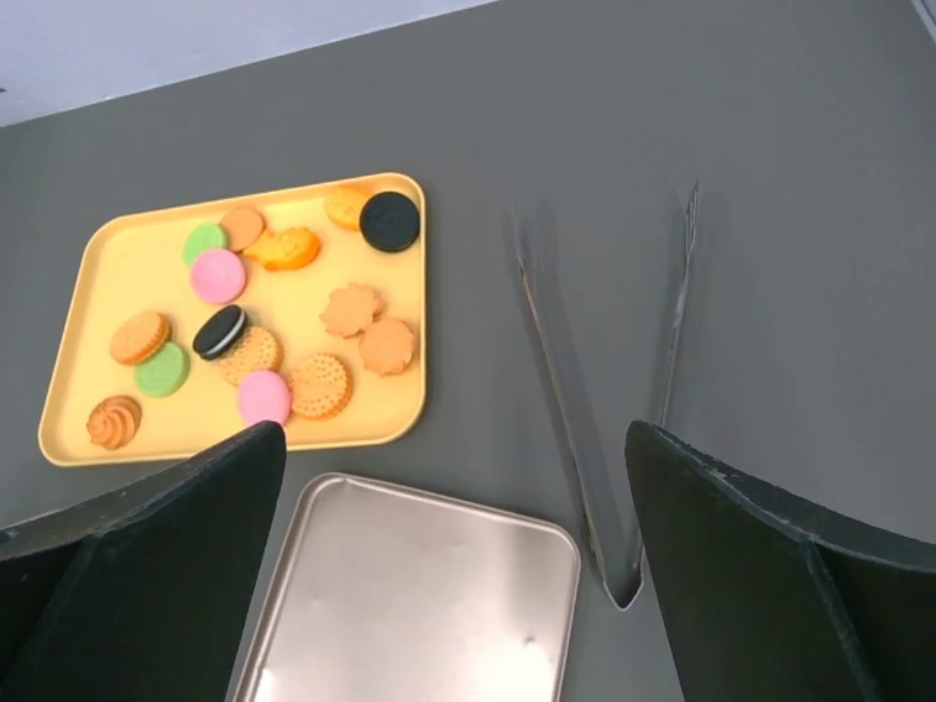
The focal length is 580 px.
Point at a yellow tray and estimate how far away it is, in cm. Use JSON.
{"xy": [132, 271], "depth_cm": 48.5}
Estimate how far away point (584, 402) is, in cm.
37.5
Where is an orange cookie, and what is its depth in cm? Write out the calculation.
Location: (353, 307)
Edge pixels: (325, 322), (379, 295)
Size in pixels = sqrt((379 - 325)^2 + (322 - 295)^2) = 60 px
Physical size ≈ 4.4 cm
Distance = focal length * physical size / size in pixels = 580 * 4.4 / 60 = 42.5 cm
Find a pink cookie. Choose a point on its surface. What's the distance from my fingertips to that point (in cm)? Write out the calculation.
Where the fingertips would meet: at (453, 433), depth ≈ 14.9 cm
Pink cookie: at (220, 277), depth ≈ 44.8 cm
Forward = object depth - fingertip depth = 44.8 - 14.9 = 29.9 cm
Right of the fingertips ≈ -19.1 cm
Down from the fingertips ≈ -8.2 cm
Total distance = sqrt(forward^2 + right^2 + down^2) = sqrt(29.9^2 + (-19.1)^2 + (-8.2)^2) = 36.4 cm
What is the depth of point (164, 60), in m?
0.549
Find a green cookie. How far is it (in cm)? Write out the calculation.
Location: (161, 376)
Edge pixels: (141, 389), (186, 355)
Size in pixels = sqrt((186 - 141)^2 + (389 - 355)^2) = 56 px
Physical size ≈ 4.3 cm
Distance = focal length * physical size / size in pixels = 580 * 4.3 / 56 = 44.5 cm
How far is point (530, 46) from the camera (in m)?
0.496
